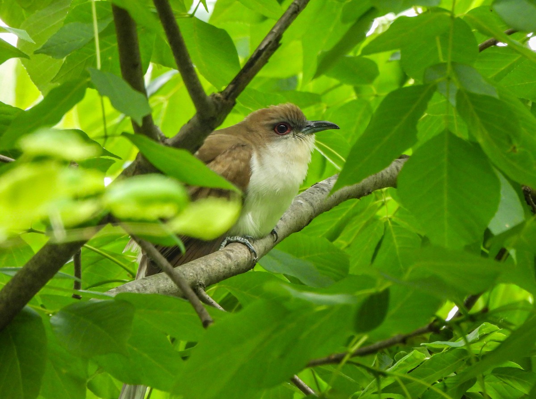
Test: the bird located at (254, 172) width greater than 0.03 metres? -> yes
Can you estimate how far the tree branch located at (286, 228) is from the bird located at (254, 172) (meters)? Tell me briefly. -> roughly 0.088 metres
